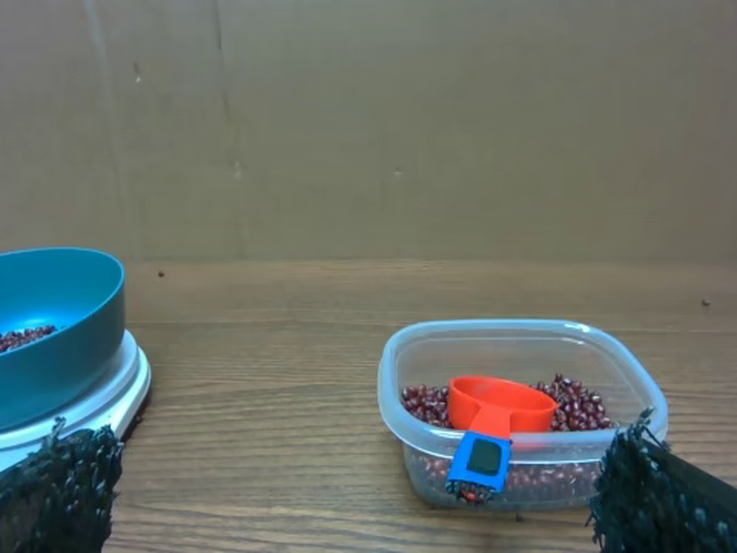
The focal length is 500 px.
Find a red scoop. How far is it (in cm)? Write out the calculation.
Pixel: (482, 412)
Edge pixels: (448, 398), (551, 418)
Size in the image = sqrt((551 - 448)^2 + (418 - 398)^2) = 105 px
Actual size: about 5.9 cm
Distance from the camera = focal length * actual size / size in the image = 500 * 5.9 / 105 = 28.1 cm
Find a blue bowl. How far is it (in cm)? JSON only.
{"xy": [28, 289], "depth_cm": 40.4}
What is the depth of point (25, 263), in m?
0.400
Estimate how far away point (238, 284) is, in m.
0.573
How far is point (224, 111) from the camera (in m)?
0.563
